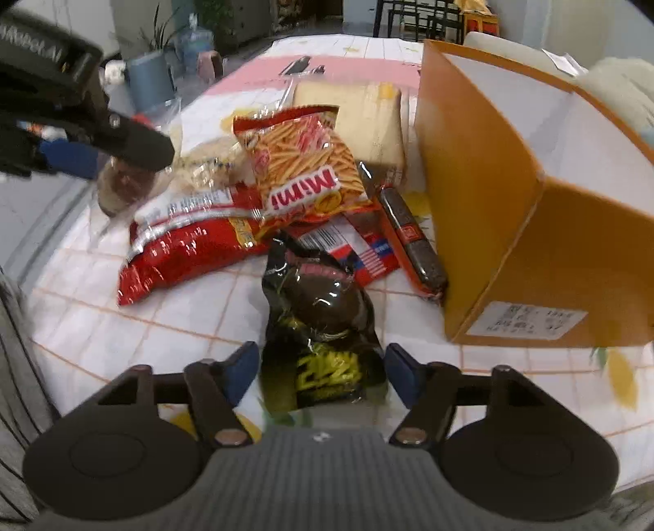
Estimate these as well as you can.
> In terms of distance from the camera, does the spot at (337, 110) exceed the spot at (104, 149)? Return JSON.
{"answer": true}
> Find the distance between the spot at (285, 81) and the camera. Report lengths in inches. Return JSON.
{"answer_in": 18.5}
> Could you estimate how far the spot at (442, 294) is from the camera (inches)? Return JSON.
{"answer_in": 7.0}
> Is the spot at (396, 17) farther from the camera than the spot at (170, 384), or is it the other way around? Return JSON.
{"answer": "spot at (396, 17)"}
> In this picture, how far from the camera is the spot at (448, 343) (inches)? Return JSON.
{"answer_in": 6.6}
> Can you measure the spot at (442, 294) to the spot at (448, 343) (inches)? Return JSON.
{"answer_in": 1.2}
> Find the distance between the spot at (104, 149) and the spot at (285, 81). Report lengths in inches. Return JSON.
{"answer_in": 19.5}
